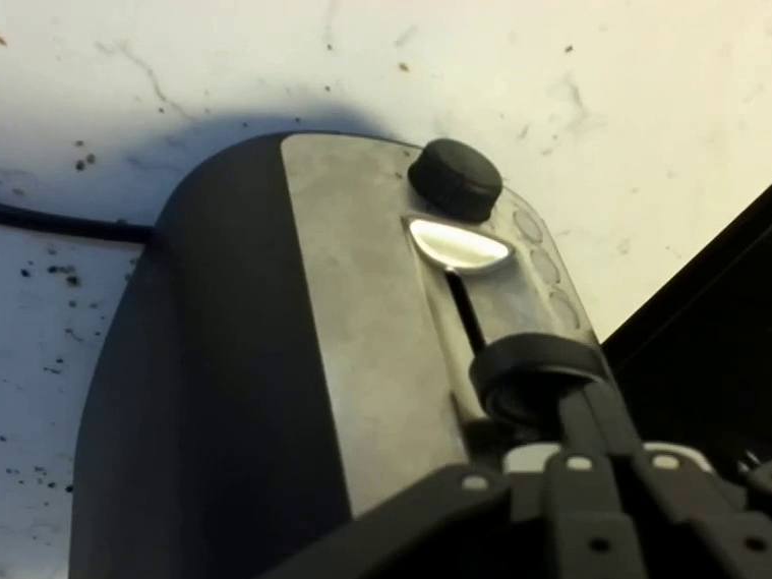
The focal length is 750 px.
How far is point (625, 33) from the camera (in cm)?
25.1
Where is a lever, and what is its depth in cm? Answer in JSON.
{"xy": [537, 356], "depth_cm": 17.5}
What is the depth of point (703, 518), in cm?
10.4
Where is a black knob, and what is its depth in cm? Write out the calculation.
Position in the image: (456, 180)
Edges: (416, 158), (496, 202)
Apparent span = sqrt((496 - 416)^2 + (202 - 158)^2) = 91 px
Physical span: about 2.8 cm
Depth = focal length * physical span / apparent span = 750 * 2.8 / 91 = 23.1 cm
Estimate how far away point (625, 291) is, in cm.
34.6
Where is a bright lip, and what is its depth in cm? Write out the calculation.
Position in the image: (461, 246)
Edges: (412, 237), (502, 263)
Apparent span = sqrt((502 - 412)^2 + (263 - 237)^2) = 94 px
Physical span: about 2.9 cm
Depth = focal length * physical span / apparent span = 750 * 2.9 / 94 = 23.1 cm
